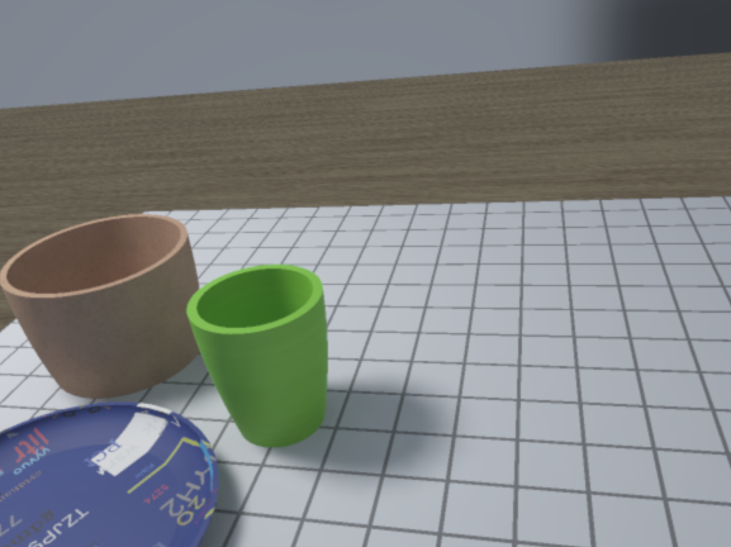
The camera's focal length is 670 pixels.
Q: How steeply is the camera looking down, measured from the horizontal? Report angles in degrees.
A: ~28 deg
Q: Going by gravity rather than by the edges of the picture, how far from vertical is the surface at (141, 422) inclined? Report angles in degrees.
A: ~56 deg
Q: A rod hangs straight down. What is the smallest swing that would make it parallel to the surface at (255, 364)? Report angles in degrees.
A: ~4 deg
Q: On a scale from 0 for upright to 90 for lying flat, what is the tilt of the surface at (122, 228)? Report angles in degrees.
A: ~1 deg
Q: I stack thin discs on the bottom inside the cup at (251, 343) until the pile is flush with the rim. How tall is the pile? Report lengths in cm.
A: ~6.4 cm
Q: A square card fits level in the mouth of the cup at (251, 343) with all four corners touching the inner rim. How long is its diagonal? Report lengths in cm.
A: ~5.2 cm
